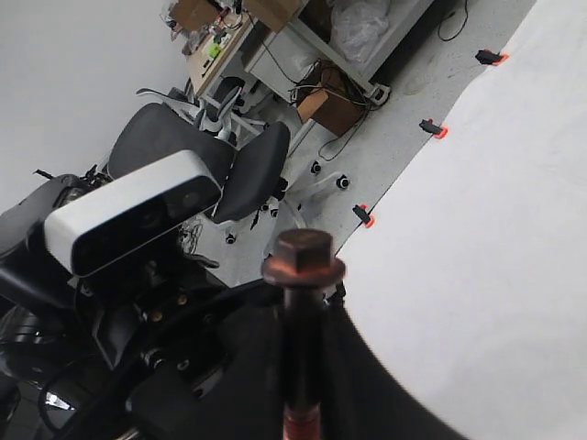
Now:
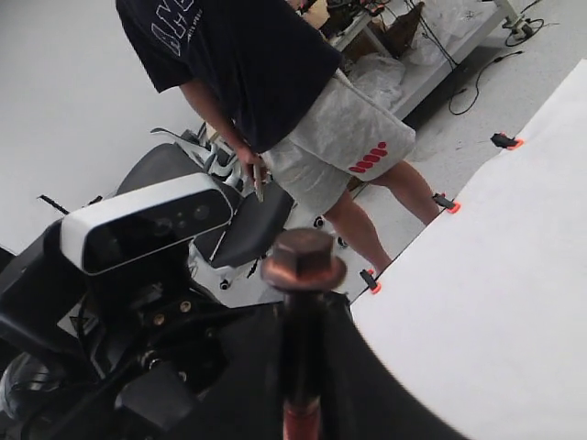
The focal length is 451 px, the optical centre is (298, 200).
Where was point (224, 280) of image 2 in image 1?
[229, 235]
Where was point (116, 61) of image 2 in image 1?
[89, 22]
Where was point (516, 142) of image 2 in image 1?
[501, 57]
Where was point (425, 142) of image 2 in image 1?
[416, 73]
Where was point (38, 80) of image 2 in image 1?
[14, 50]
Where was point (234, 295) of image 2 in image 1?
[240, 248]
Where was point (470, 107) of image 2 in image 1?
[459, 31]
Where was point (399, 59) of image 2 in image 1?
out of view
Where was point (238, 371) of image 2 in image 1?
on the gripper
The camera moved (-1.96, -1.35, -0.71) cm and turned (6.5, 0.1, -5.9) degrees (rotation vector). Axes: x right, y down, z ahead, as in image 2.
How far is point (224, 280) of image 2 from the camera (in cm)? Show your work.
Same point in image 1: (229, 235)
Lens distortion: small
Without the rotation = (229, 235) rotated by (-6.5, -0.1, 5.9) degrees = (221, 280)
Disparity in x = 221 - 224 = -3 px, too small to triangulate
Depth by eye ≈ 326.0 cm
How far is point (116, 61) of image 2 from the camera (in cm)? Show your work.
Same point in image 1: (89, 22)
Lens distortion: small
Without the rotation = (89, 22) rotated by (-6.5, -0.1, 5.9) degrees = (112, 59)
Disparity in x = 112 - 116 = -4 px, too small to triangulate
Depth by eye ≈ 356.1 cm
